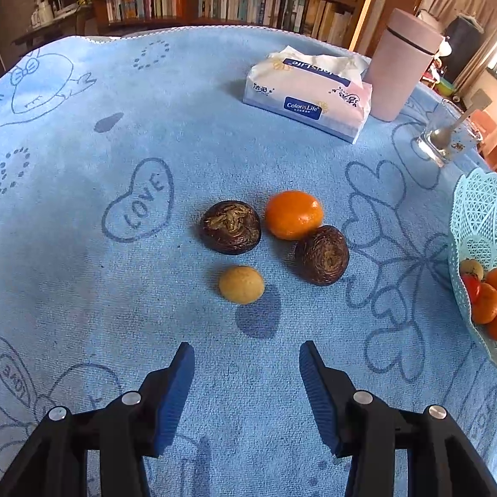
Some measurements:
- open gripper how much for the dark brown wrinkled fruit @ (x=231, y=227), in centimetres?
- Best guess: 4.0 cm.
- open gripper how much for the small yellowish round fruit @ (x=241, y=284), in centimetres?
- Best guess: 3.0 cm.
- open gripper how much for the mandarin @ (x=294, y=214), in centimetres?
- Best guess: 4.1 cm.
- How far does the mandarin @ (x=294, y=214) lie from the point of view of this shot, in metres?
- 0.168 m or so.
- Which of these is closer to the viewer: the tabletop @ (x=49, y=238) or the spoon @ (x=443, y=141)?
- The tabletop, I think.
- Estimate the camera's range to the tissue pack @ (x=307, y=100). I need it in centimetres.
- Maybe 20.5 cm.
